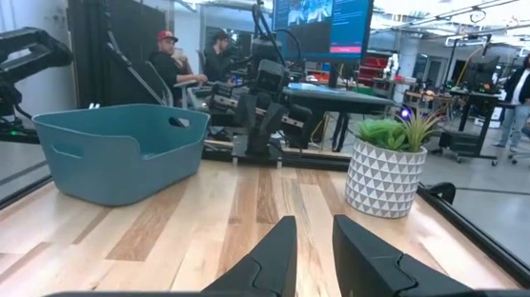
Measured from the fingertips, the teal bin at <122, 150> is 16.4 in away.
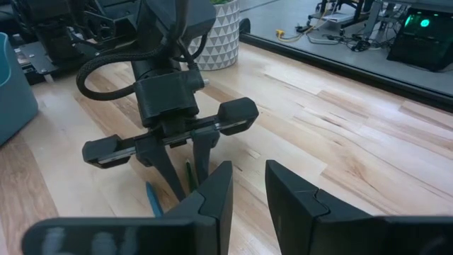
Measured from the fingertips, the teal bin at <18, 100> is 15.8 in away.
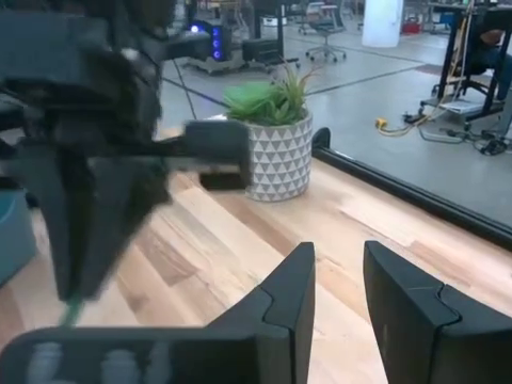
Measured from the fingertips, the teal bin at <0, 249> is 17.2 in away.
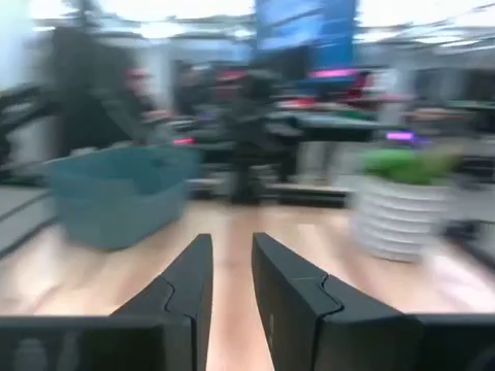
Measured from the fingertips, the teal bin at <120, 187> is 15.6 in away.
